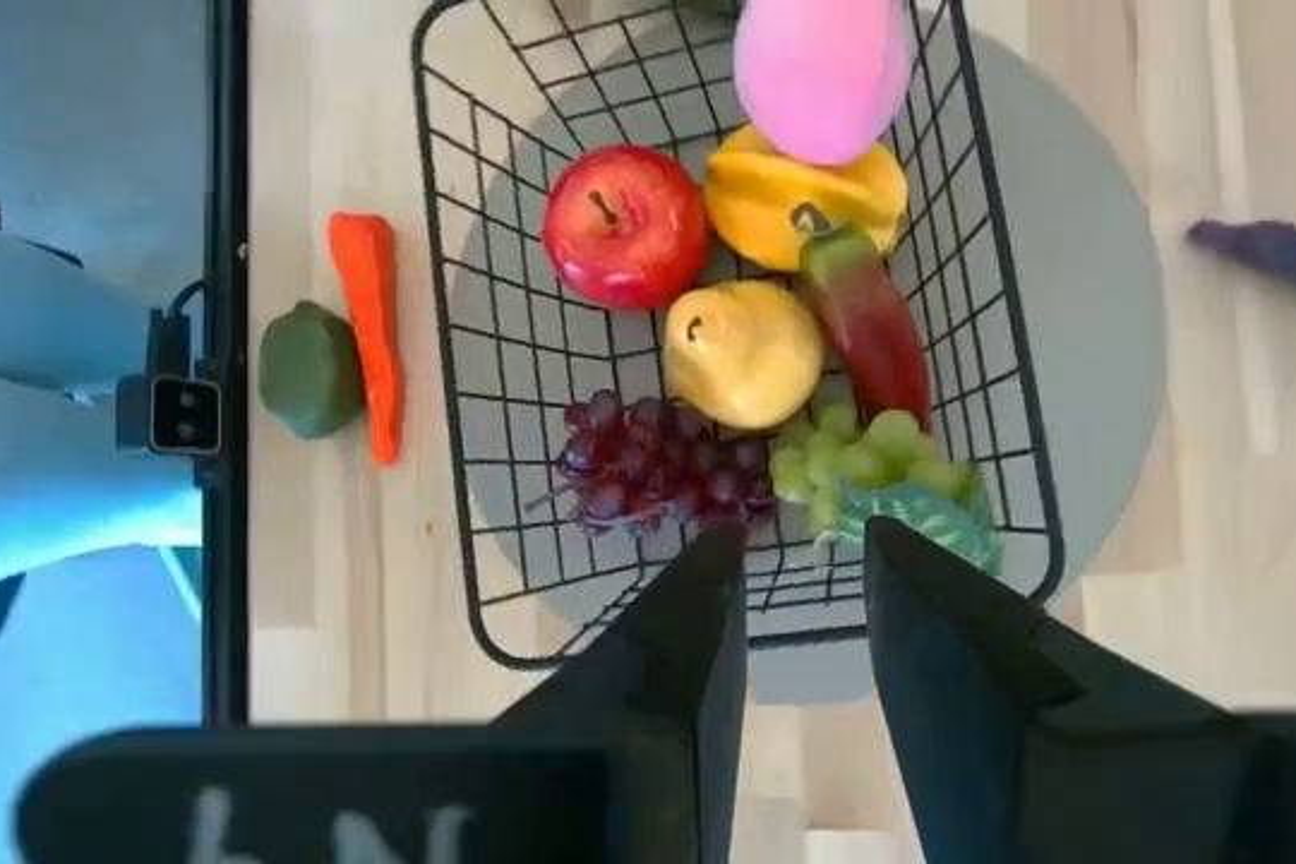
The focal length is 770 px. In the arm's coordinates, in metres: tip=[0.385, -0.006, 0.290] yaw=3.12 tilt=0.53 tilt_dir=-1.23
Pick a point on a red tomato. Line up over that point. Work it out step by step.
Red tomato: at (627, 222)
Where the gripper would land: (853, 540)
Gap right in the picture ~ -0.098 m
Gap up in the picture ~ 0.146 m
Picture right, in the arm's axes = (cos(yaw), sin(yaw)) = (cos(3.12), sin(3.12)) = (-1.000, 0.022)
Picture up, in the arm's axes = (-sin(yaw), cos(yaw)) = (-0.022, -1.000)
Move = gap right * picture right + gap up * picture up = -0.098 * (-1.000, 0.022) + 0.146 * (-0.022, -1.000) = (0.095, -0.148) m
Goal = tip + move = (0.385, -0.006) + (0.095, -0.148) = (0.480, -0.154) m
Length of the move = sqrt(0.095**2 + (-0.148)**2) = 0.176 m
Lined up before the move (within 0.02 m)? 0.176 >= 0.02, so no
